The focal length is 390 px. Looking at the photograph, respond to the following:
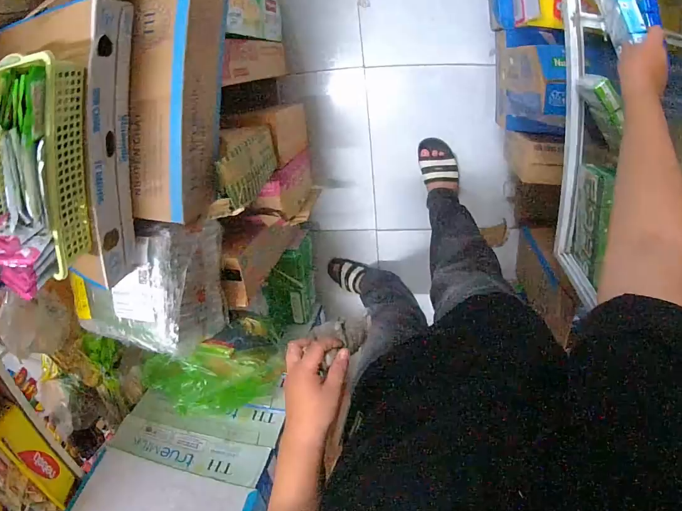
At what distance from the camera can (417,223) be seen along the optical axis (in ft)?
3.735

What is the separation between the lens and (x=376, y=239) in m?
1.242

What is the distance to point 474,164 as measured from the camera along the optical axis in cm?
106.8

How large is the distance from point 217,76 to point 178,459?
2.645 ft

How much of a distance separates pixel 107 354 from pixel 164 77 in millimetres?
661

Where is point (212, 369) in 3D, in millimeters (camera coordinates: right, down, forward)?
(-258, 230, 723)

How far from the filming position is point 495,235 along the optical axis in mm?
1154

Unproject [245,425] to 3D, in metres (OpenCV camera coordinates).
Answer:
(-0.228, 0.410, 0.843)

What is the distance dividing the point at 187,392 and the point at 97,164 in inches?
18.41

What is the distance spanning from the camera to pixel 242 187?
685 millimetres

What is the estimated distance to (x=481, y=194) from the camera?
3.624 feet

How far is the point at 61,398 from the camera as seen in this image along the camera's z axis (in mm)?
896

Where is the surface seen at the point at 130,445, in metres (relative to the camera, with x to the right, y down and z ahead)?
(-0.523, 0.480, 0.772)

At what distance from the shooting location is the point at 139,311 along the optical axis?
2.032 ft

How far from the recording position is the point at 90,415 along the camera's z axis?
957mm
